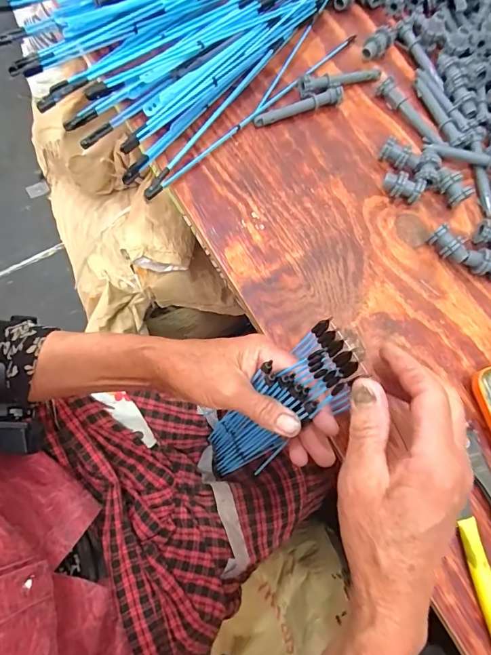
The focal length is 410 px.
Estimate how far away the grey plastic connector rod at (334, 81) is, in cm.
44.0
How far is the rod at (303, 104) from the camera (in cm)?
42.3
